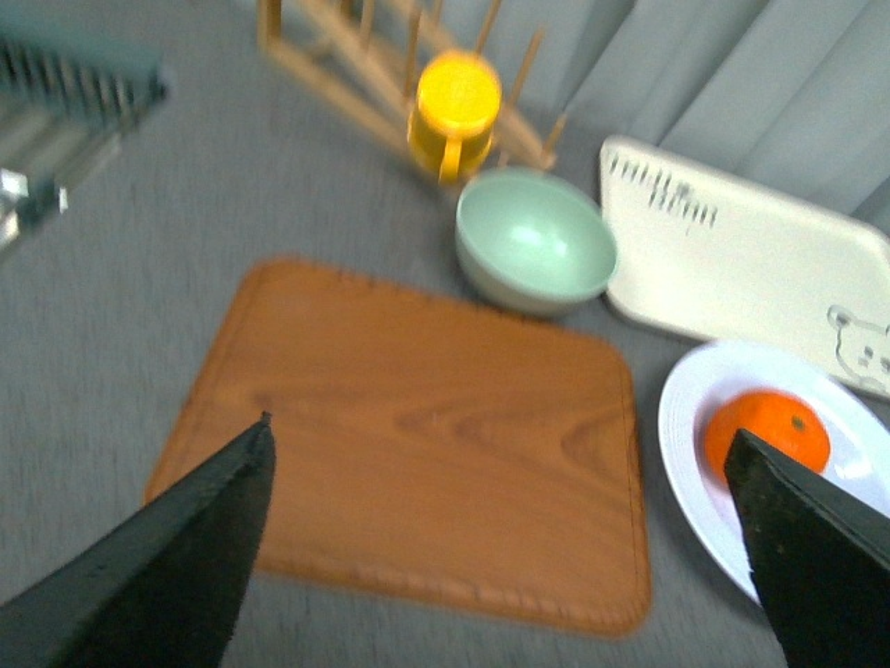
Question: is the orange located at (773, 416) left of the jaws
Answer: No.

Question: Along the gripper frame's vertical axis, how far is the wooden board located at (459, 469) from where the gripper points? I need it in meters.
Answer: 0.177 m down.

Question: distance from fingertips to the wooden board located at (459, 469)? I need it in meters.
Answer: 0.255 m.

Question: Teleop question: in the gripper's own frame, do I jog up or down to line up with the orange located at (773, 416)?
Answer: Down.

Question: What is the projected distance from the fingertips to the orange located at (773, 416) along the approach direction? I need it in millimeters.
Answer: 219 mm.

